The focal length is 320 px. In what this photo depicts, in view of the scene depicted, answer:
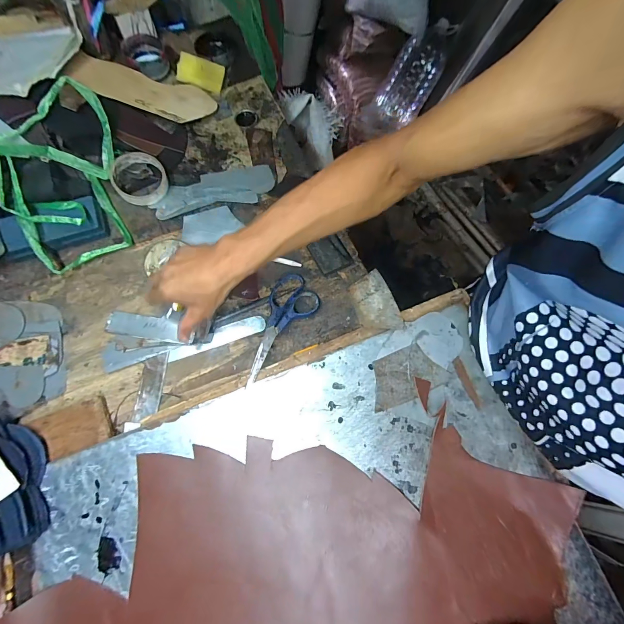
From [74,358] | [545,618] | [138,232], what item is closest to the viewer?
[545,618]

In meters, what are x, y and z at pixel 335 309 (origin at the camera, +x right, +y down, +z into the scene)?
(0.037, -0.003, 0.499)

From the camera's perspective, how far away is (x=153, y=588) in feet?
1.240

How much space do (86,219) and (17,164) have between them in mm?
130

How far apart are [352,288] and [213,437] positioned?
0.963 ft

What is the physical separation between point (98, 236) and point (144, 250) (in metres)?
0.082

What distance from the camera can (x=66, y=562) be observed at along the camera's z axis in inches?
14.98

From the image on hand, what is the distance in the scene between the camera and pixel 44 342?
46.4cm

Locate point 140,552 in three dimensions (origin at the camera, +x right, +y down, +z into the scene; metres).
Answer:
(-0.207, 0.290, 0.387)

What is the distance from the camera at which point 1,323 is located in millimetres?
464

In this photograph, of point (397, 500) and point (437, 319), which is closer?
point (397, 500)

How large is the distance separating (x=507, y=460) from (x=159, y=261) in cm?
56.3

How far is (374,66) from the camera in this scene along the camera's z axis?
1496 millimetres

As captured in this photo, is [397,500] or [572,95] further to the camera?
[397,500]

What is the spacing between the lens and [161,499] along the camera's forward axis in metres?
0.403

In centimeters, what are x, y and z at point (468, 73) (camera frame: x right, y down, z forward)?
(62.6, -95.2, 128.2)

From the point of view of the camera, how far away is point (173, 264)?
15.63 inches

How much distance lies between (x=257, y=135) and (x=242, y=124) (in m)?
0.037

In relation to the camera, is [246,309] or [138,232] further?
[138,232]

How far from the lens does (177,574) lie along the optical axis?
0.383 meters

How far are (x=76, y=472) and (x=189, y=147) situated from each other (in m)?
0.547

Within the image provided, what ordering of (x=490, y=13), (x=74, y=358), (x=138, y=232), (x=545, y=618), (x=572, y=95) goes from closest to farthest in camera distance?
(x=572, y=95) < (x=545, y=618) < (x=74, y=358) < (x=138, y=232) < (x=490, y=13)

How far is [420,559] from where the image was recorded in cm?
38.8
